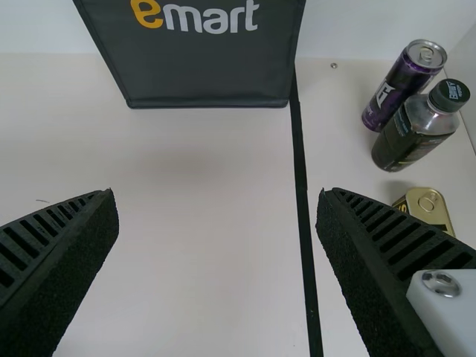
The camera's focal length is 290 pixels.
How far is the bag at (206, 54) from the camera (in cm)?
41.8
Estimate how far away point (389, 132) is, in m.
0.437
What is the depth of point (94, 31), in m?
0.376
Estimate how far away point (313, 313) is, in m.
0.394
